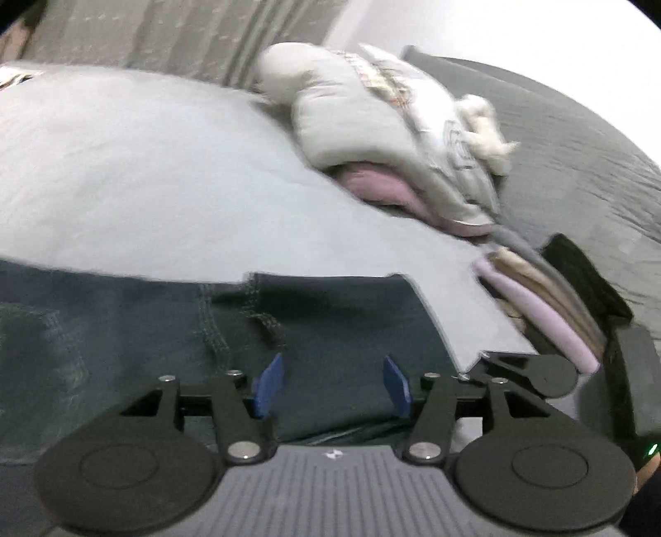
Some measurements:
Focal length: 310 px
Q: depth of point 577,260
Round it.
A: 47 centimeters
Q: Are the camera and the grey bed at 145,173 separated by more than 52 centimeters? (Y/N)
A: N
Q: Which is the far one, point 203,275 or point 557,361?
A: Point 203,275
Q: distance camera the raw hems at 256,313
Round it.
A: 23 centimeters
Q: Please determine how far apart the grey bed at 145,173 and the raw hems at 256,313 are. Round it.
A: 31 centimeters
